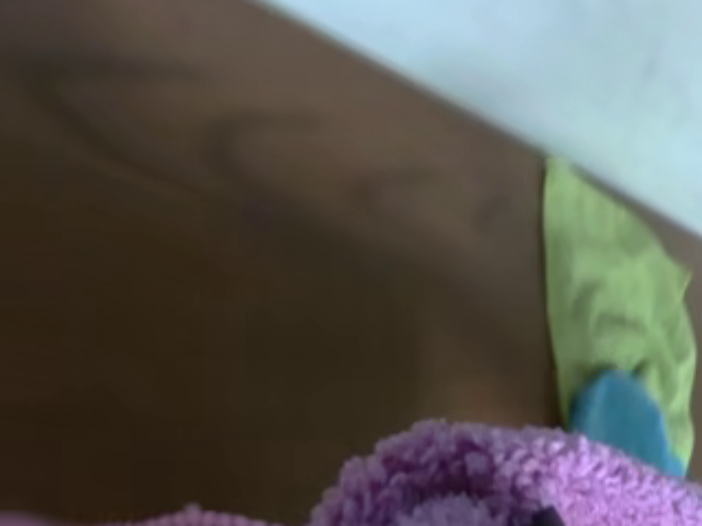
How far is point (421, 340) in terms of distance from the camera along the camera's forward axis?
490 millimetres

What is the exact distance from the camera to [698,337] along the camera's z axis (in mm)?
826

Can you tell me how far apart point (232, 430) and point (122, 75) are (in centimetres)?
18.7

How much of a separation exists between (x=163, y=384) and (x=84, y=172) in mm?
105

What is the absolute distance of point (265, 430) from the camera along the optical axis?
1.287 ft

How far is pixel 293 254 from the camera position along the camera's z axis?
43.4cm

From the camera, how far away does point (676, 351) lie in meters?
0.715

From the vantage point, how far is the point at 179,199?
39.1 cm

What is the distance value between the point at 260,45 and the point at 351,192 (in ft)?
0.342

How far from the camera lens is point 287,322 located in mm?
418

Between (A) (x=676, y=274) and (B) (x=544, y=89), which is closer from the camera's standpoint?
(B) (x=544, y=89)

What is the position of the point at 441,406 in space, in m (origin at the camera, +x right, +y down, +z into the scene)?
(0.062, 0.098, 0.487)

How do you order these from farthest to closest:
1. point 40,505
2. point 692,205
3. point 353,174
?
point 692,205 → point 353,174 → point 40,505

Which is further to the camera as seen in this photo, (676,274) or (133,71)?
(676,274)

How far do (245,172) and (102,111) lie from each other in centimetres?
8.0

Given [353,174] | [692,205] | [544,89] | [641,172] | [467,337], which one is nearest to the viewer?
[353,174]

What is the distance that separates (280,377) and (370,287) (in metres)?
0.094

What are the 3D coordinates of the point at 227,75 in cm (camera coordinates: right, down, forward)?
(-6.8, -10.7, 43.1)

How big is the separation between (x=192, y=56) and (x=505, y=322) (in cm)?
29.7

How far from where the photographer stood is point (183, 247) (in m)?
0.386

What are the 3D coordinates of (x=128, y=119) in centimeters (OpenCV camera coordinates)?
(-10.8, -7.1, 38.3)

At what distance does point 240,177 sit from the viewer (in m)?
0.421

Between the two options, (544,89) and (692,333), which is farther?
(692,333)
